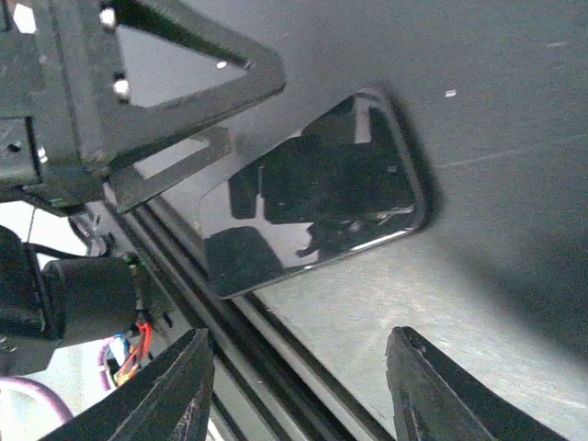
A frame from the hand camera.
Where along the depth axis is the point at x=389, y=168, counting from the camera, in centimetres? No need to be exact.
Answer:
Approximately 15 centimetres.
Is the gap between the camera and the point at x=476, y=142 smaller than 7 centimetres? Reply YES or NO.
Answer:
NO
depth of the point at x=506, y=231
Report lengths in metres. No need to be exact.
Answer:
Maybe 0.13 metres.
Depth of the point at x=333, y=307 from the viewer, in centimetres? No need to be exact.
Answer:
18 centimetres or so.
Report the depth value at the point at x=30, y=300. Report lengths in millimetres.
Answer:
The depth is 214 millimetres.
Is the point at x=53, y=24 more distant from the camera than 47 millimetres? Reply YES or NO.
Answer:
YES
